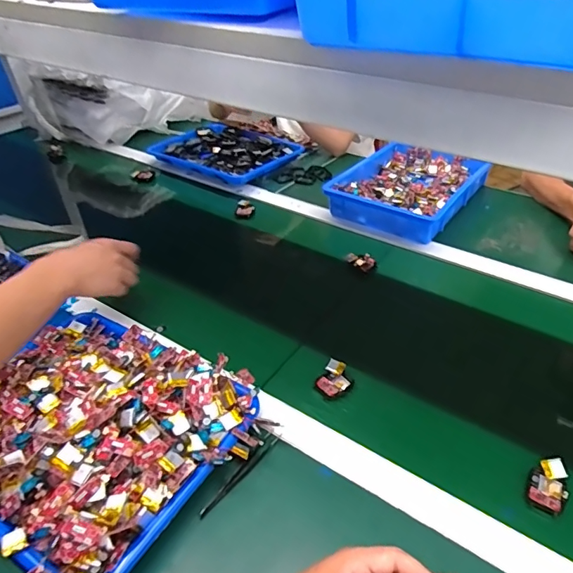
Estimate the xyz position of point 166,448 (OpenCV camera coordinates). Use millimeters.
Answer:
(-117, 161, 483)

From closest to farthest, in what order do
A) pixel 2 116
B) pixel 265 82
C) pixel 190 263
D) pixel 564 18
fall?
pixel 564 18, pixel 265 82, pixel 190 263, pixel 2 116

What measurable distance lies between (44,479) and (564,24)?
531 mm

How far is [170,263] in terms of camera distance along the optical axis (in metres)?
0.925

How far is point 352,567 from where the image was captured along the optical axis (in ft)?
1.207

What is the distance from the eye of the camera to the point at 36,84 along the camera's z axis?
1243 mm

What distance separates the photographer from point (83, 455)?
473 millimetres

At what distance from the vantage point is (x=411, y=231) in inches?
31.92

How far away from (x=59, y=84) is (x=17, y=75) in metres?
0.088

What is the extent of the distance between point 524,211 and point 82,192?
1.226m

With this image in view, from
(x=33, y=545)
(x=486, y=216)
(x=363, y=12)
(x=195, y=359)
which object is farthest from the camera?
(x=486, y=216)

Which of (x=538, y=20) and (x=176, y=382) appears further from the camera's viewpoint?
(x=176, y=382)

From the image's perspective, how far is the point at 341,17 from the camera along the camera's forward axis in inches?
9.82

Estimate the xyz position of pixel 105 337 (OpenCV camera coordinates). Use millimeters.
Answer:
(-241, 68, 664)

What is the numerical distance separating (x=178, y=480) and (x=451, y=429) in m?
0.306

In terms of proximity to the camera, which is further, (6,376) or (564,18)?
(6,376)

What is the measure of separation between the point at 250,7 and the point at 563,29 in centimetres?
22.2

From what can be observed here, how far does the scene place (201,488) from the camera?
489mm

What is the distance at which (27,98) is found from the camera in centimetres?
125.6

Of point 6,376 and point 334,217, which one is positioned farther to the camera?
point 334,217

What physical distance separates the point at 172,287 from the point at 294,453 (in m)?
0.509

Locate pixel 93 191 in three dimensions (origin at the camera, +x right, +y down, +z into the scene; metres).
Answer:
(-0.546, -0.275, 1.403)

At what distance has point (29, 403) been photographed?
52.2 cm
